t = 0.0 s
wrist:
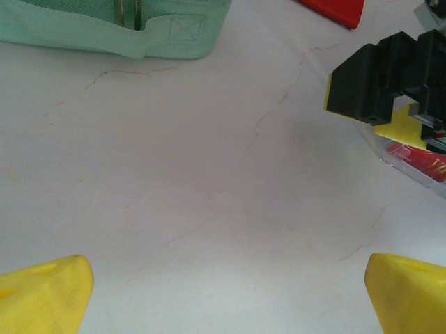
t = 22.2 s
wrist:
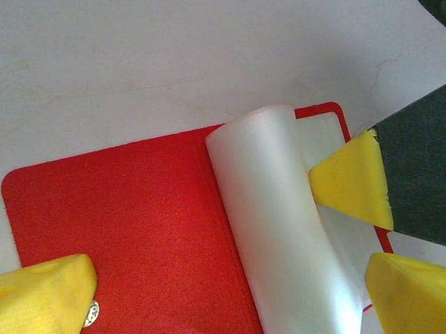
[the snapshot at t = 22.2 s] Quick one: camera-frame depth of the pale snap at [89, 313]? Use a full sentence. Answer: The pale snap at [89, 313] sits 9.4cm from the camera.
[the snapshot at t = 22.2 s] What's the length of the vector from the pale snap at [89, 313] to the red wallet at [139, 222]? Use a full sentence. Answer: The vector from the pale snap at [89, 313] to the red wallet at [139, 222] has a length of 3.4cm.
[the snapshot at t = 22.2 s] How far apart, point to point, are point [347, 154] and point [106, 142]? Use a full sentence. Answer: The direct distance between point [347, 154] and point [106, 142] works out to 9.2cm.
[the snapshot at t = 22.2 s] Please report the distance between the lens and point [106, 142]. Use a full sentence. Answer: The z-distance from the camera to point [106, 142] is 10.7cm.
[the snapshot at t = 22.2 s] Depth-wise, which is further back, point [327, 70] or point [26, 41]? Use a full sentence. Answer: Between point [327, 70] and point [26, 41], the greater distance from the camera belongs to point [327, 70].
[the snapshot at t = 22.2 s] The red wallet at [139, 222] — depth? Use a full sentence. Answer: The estimated depth of the red wallet at [139, 222] from the camera is 10.5cm.
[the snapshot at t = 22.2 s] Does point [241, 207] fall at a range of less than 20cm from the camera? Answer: Yep
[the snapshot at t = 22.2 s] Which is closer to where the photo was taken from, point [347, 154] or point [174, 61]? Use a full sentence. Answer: Of point [347, 154] and point [174, 61], the camera is closer to point [347, 154].
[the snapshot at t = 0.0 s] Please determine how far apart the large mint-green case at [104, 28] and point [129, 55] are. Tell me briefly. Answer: Straight-line distance, the large mint-green case at [104, 28] to point [129, 55]: 3.0cm.
